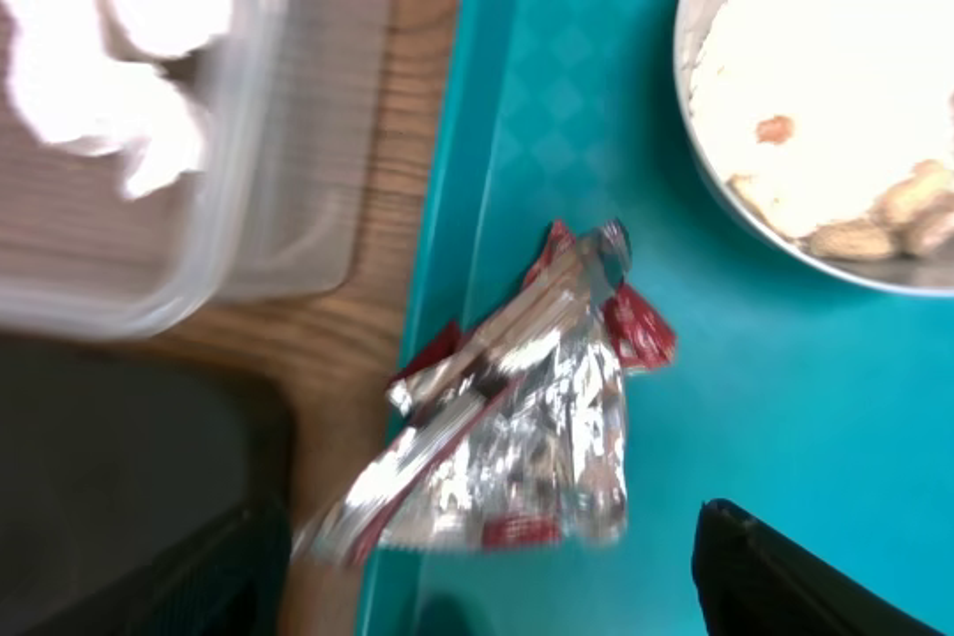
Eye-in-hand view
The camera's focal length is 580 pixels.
**The teal tray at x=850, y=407 within 6 cm of the fingers' ends?
Options: No | Yes**
No

